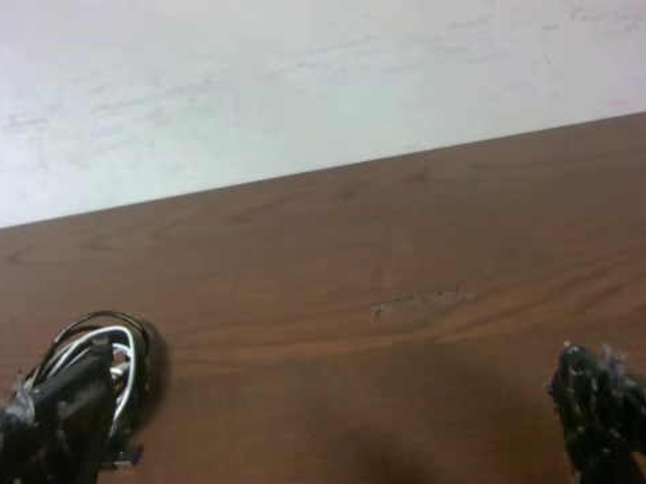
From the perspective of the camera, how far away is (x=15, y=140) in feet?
1.924

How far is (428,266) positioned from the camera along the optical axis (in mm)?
386

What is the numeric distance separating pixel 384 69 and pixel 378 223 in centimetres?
21.2

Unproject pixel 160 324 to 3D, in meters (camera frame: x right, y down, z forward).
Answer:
(-0.145, 0.074, 0.389)

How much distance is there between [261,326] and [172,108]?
13.68 inches

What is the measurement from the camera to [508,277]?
0.355 meters

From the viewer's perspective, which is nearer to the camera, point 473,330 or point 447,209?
point 473,330

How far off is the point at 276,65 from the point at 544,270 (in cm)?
38.6

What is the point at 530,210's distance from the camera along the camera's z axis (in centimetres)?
43.1

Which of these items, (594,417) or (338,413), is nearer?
(594,417)

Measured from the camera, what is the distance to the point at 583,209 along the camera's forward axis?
0.417 meters

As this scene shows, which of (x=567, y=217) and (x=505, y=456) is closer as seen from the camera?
(x=505, y=456)

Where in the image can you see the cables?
(123, 340)

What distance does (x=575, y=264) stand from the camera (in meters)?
0.354

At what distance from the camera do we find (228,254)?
0.467 metres

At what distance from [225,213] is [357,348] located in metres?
0.298

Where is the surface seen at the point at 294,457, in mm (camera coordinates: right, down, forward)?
(-17, 129, 260)

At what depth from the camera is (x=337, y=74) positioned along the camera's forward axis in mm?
544
